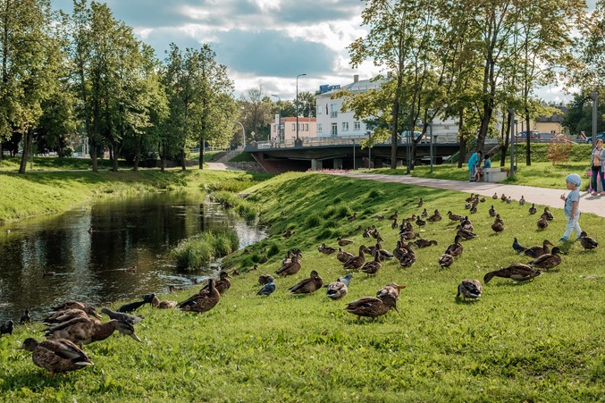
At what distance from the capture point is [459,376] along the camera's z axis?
27.6 ft

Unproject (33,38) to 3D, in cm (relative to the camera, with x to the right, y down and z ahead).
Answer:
(-2482, -1501, 5439)

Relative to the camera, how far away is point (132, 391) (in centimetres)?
844

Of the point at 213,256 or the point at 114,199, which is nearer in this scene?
the point at 213,256

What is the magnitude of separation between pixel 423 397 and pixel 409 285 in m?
6.55

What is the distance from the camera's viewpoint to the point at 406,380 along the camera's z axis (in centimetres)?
841

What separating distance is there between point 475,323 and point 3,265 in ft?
74.2

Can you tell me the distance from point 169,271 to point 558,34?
121ft

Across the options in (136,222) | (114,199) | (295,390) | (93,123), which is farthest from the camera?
(93,123)

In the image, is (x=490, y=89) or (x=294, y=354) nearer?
(x=294, y=354)

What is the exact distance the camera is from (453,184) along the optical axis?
38.8m

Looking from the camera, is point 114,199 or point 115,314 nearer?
point 115,314

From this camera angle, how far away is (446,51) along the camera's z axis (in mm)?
54749

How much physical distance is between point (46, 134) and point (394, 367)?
7936 centimetres

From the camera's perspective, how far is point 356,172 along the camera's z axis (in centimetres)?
6165

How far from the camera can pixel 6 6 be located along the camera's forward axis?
174 feet

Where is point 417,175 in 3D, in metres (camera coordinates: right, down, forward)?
(9.60, -2.16, 49.68)

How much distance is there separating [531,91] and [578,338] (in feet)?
166

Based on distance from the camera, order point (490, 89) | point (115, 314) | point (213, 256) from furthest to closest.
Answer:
point (490, 89)
point (213, 256)
point (115, 314)

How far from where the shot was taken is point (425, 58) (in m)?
55.4

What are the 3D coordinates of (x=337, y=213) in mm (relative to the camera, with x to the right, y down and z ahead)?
(1881, 628, 32162)

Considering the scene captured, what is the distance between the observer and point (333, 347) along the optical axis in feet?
32.2

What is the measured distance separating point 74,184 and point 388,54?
115 feet
